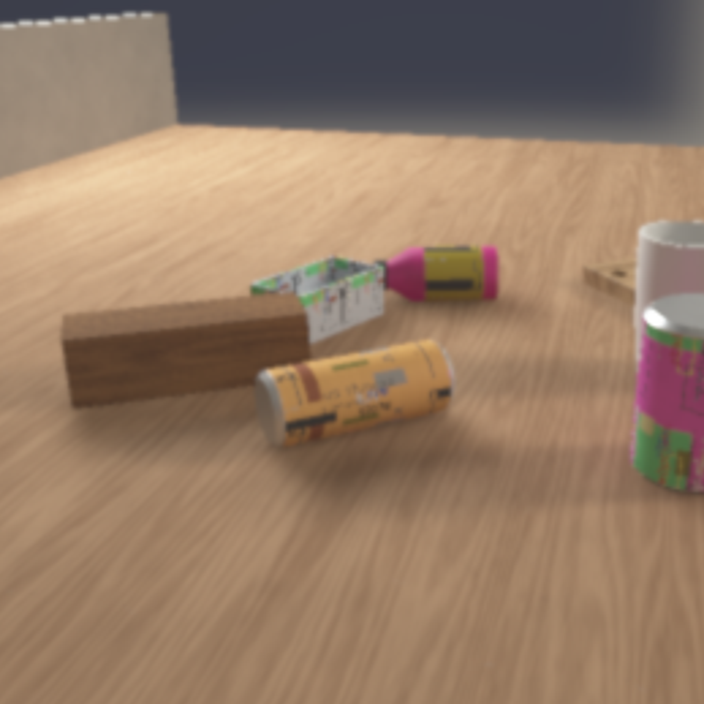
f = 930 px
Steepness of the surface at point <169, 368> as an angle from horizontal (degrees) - 90°
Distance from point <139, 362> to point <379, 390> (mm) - 191mm
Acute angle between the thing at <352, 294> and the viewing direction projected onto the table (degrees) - 42°
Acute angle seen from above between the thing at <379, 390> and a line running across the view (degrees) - 23°
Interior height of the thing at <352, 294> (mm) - 43mm
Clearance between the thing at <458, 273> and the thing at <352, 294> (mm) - 9mm
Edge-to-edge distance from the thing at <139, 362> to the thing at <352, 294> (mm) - 12mm
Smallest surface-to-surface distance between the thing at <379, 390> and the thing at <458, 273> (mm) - 198mm
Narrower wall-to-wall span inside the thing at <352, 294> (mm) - 56mm
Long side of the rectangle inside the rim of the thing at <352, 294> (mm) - 105mm
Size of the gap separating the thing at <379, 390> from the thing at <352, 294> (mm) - 135mm
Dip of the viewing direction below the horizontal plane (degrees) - 22°
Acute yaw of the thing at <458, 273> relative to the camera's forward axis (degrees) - 90°
